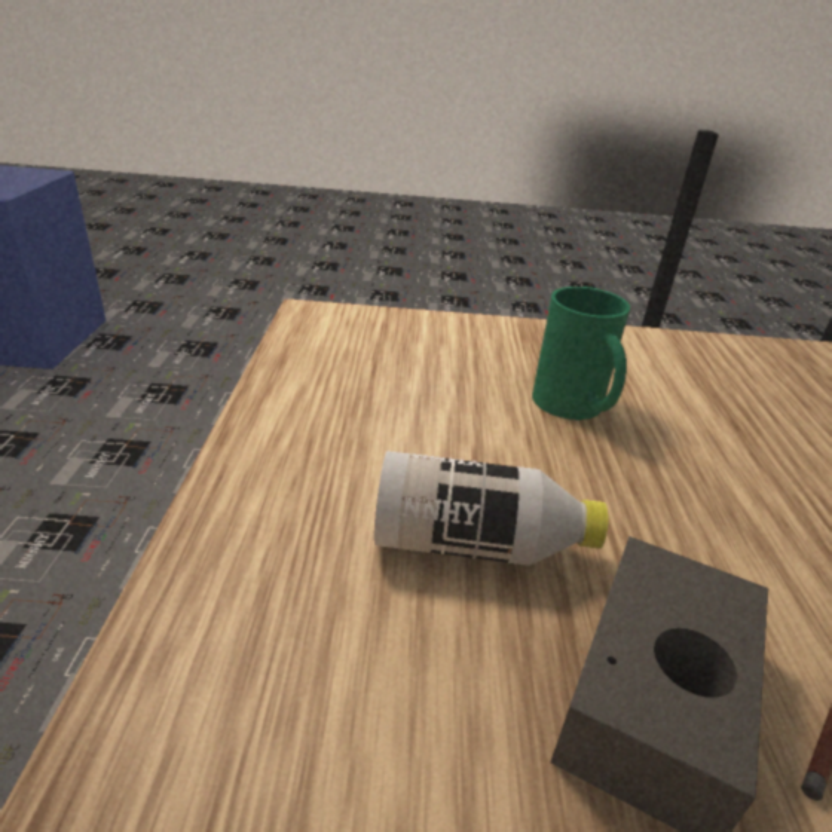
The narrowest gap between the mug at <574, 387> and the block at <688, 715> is 16.7 centimeters.
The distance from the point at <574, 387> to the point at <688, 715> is 31.2 centimeters.
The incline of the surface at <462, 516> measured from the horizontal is 58 degrees.
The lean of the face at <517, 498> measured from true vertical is 60 degrees.
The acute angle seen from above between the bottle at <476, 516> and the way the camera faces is 86 degrees.
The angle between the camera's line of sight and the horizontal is 33 degrees.
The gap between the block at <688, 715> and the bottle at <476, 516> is 1.3 centimeters.
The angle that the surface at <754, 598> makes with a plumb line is 90 degrees.
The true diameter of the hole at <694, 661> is 3.8 centimeters.
